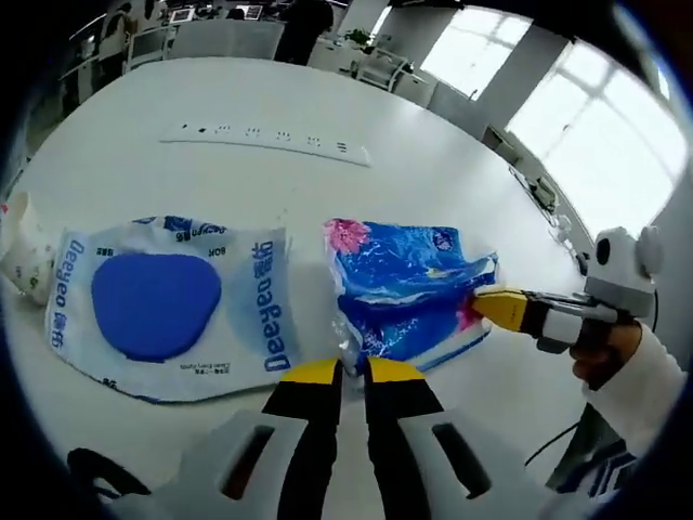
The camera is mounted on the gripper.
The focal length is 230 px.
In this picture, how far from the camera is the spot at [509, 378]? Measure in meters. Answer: ~0.195m
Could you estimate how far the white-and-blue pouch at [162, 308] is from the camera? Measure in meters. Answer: ~0.100m
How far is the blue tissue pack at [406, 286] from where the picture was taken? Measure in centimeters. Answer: ~14.0cm
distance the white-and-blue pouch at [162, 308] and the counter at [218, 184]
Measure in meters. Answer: ~0.128m
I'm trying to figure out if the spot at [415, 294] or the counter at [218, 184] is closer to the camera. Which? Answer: The spot at [415, 294]
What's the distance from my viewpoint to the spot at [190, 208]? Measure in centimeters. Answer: ~15.6cm
